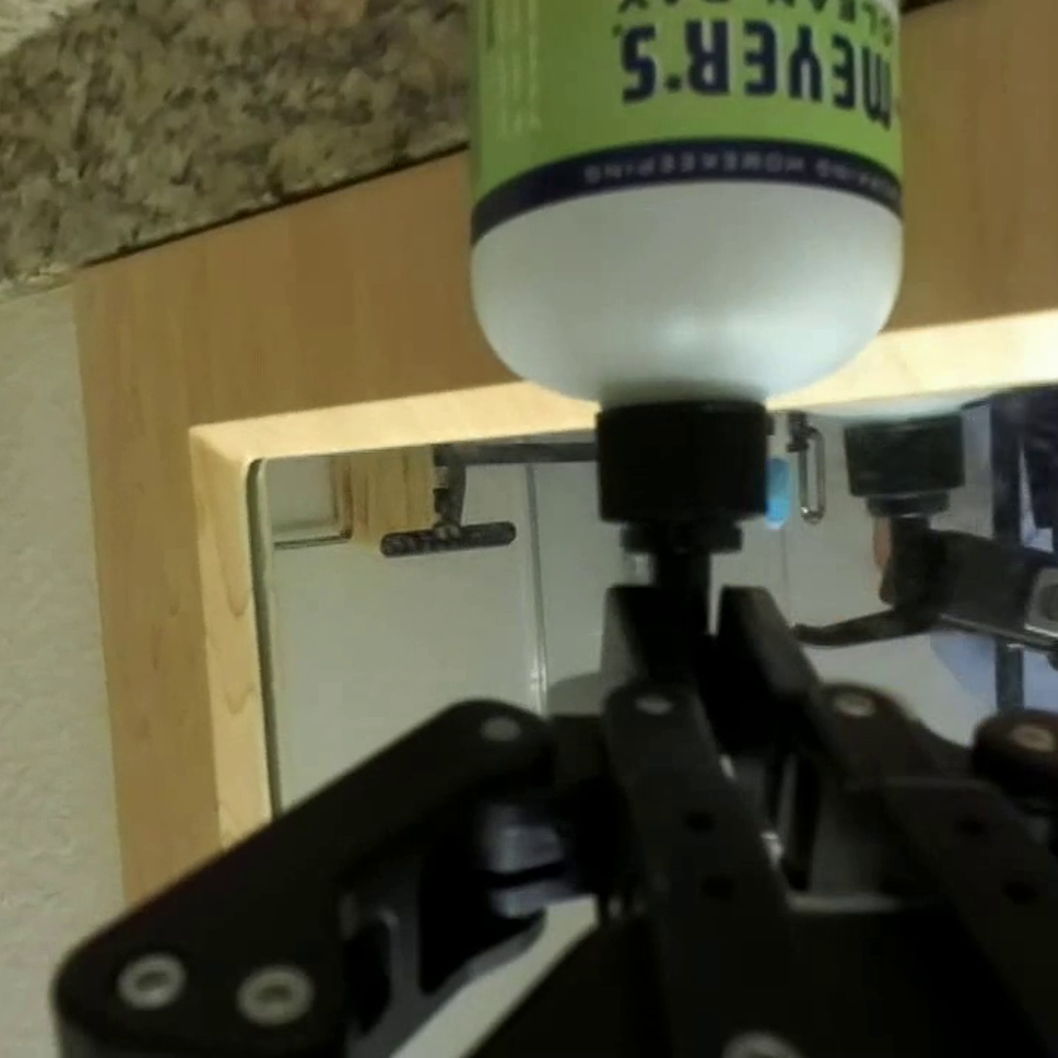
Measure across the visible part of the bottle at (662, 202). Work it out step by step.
Actual size ≈ 6.5 cm
Endpoints: (470, 202), (902, 202)
Apparent size = 902 − 470 = 432 px
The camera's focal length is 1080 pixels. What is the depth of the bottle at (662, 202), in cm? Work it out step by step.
Depth = focal length × actual size / apparent size = 1080 × 6.5 / 432 = 16.2 cm
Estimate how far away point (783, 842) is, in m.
0.135
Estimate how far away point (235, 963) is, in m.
0.085
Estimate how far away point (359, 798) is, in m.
0.106
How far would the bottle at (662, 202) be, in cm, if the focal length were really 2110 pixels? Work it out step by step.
Depth = focal length × actual size / apparent size = 2110 × 6.5 / 432 = 31.7 cm
